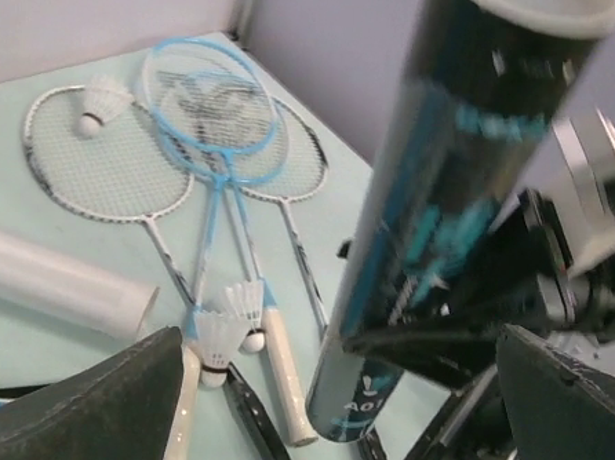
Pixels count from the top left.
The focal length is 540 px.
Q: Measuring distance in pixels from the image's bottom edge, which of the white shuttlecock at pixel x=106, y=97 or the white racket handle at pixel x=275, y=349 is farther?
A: the white shuttlecock
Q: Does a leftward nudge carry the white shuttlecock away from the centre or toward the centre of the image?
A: away from the centre
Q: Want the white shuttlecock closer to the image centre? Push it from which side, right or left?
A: left
